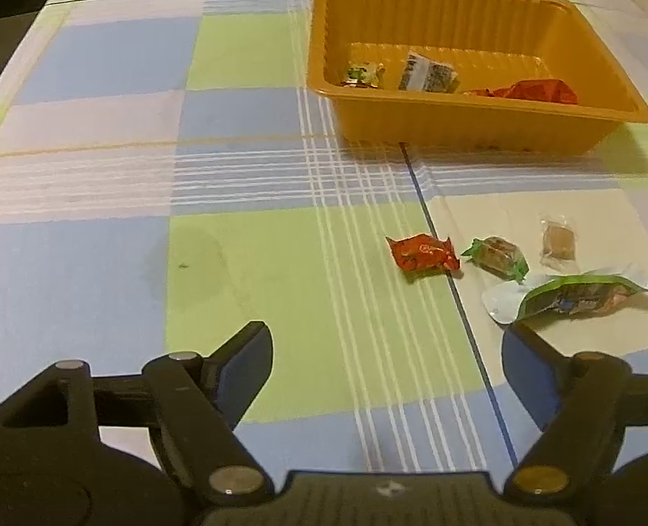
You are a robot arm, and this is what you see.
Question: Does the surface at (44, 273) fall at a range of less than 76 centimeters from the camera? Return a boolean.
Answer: True

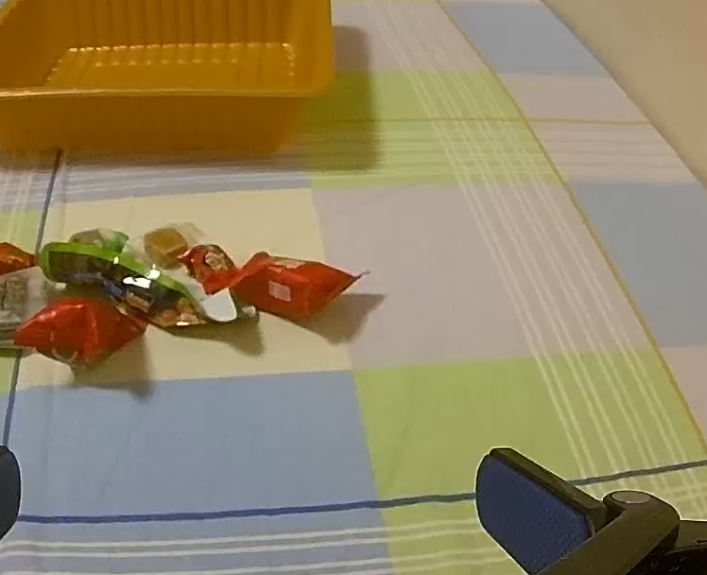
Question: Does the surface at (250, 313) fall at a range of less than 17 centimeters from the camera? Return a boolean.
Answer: False

